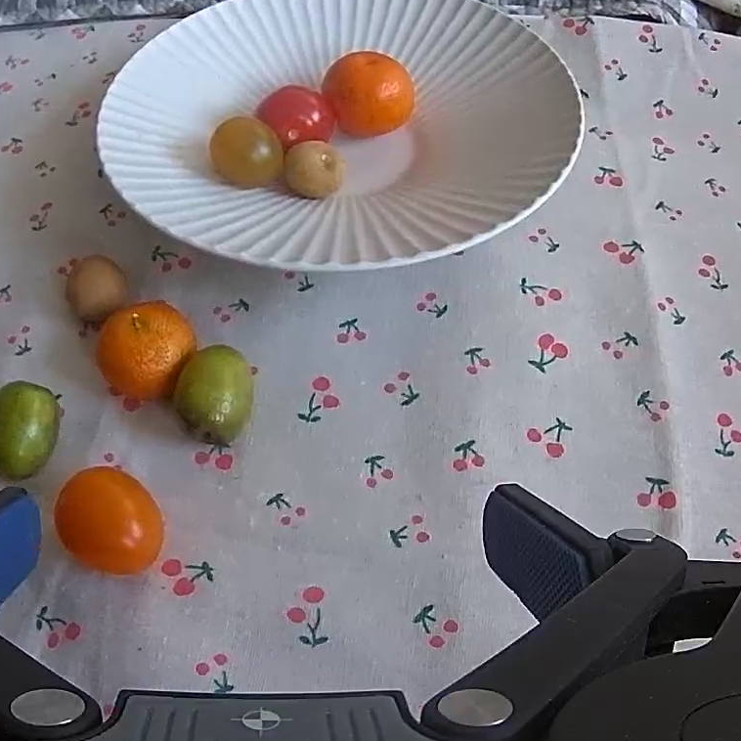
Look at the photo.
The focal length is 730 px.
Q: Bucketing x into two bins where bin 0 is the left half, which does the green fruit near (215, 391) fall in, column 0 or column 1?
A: Column 0
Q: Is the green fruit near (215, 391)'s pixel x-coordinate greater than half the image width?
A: No
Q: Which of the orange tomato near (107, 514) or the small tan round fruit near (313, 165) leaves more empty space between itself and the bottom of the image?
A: The small tan round fruit
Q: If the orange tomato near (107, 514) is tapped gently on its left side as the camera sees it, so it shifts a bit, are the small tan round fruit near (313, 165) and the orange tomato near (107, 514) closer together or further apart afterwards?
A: Closer together
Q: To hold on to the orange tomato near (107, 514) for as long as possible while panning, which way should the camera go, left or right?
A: Left
